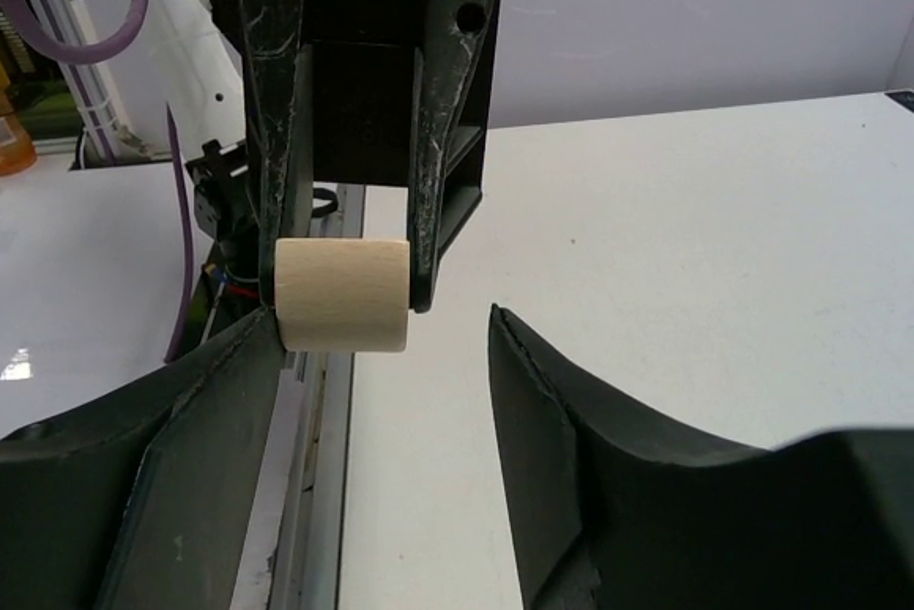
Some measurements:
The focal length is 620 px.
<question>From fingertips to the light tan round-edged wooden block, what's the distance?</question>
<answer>Approximately 1.6 cm.</answer>
